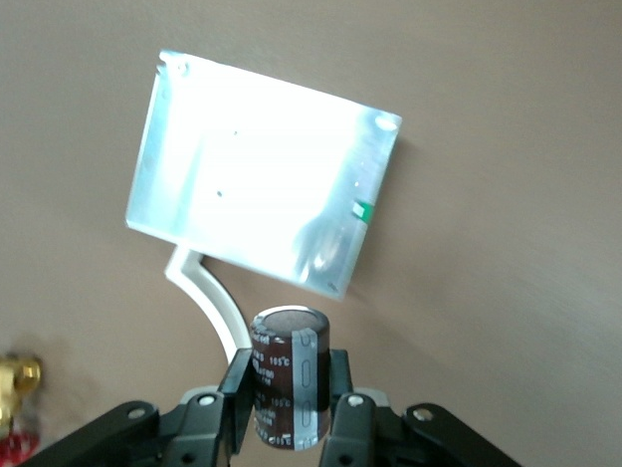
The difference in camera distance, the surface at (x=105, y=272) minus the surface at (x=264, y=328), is 13cm.
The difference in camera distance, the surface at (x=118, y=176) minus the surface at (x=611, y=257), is 4cm.
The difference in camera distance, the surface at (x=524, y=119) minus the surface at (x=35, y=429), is -8cm.
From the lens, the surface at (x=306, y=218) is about 20cm away.
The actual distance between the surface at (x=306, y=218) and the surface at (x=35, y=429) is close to 28cm.
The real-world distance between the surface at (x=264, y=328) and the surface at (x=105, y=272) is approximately 18cm.
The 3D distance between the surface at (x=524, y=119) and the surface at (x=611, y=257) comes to 9cm.
